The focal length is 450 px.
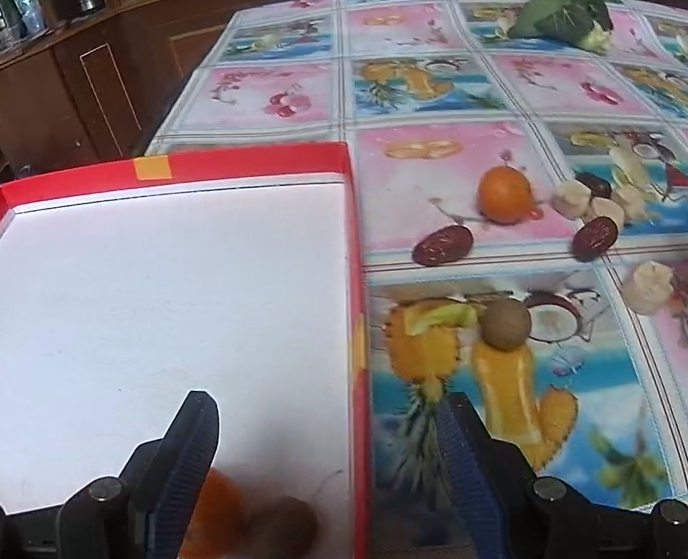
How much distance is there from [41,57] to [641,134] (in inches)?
58.17

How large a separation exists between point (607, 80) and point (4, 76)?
5.213 ft

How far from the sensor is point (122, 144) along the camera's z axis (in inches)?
54.47

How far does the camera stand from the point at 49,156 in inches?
51.84

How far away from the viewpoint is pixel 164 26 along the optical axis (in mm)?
1153

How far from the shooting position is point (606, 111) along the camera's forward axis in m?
0.33

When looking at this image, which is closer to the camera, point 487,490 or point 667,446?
point 487,490

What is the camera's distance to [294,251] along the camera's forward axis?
0.776ft

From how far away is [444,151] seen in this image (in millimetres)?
299

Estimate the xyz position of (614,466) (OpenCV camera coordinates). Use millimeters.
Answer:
(110, 75, 148)

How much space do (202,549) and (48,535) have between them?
0.235 ft

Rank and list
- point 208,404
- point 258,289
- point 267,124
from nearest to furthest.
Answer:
1. point 208,404
2. point 258,289
3. point 267,124

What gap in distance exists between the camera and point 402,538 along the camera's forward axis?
0.14m

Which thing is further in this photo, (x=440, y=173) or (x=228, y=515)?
(x=440, y=173)

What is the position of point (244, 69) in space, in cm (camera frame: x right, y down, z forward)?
(-10.1, -21.7, 42.3)

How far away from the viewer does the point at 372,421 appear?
17.8 centimetres

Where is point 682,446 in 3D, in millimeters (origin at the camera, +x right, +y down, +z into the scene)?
(148, 72, 146)

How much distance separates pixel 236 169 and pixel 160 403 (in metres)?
0.15

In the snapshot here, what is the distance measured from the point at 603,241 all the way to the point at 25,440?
31.2 centimetres

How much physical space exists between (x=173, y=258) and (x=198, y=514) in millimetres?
151

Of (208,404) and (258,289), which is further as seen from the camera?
(258,289)

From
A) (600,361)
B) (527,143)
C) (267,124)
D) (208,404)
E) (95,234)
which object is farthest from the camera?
(267,124)

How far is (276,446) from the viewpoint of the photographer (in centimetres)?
16.7
